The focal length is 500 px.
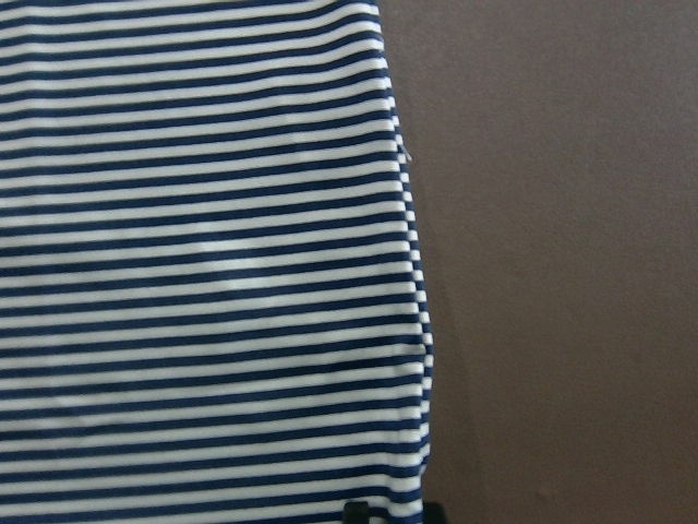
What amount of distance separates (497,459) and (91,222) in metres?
0.147

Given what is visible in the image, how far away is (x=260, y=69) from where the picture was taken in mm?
166

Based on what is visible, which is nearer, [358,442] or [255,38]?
[358,442]

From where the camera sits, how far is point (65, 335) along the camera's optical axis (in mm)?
155

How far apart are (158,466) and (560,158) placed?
0.512 ft

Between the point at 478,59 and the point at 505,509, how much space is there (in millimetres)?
142

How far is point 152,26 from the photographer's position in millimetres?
168

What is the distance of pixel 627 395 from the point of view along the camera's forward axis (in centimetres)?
15.6

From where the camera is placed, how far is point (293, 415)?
14.9cm

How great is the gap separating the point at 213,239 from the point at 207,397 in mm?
48

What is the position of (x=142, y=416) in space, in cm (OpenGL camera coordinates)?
(-6.2, -4.6, -15.0)

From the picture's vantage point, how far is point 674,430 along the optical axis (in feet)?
0.507

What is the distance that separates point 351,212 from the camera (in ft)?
0.522

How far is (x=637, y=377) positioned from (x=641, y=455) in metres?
0.024

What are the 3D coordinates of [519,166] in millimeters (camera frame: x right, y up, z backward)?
(55, 30, -163)

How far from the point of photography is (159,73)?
16.6cm

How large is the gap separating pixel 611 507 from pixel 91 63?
21.6 centimetres

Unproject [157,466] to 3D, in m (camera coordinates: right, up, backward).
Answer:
(-0.056, -0.060, -0.147)

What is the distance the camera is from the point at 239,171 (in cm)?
16.2
